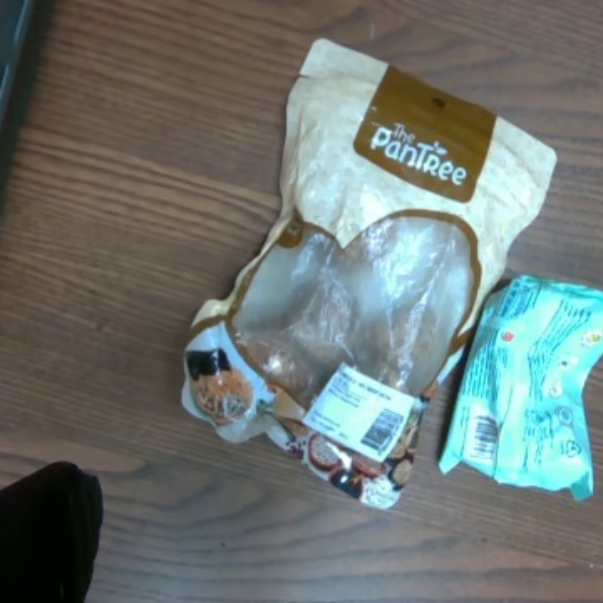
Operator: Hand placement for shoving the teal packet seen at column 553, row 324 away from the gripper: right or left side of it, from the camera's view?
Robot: left
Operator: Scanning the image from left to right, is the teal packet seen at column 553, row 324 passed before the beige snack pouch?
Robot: no
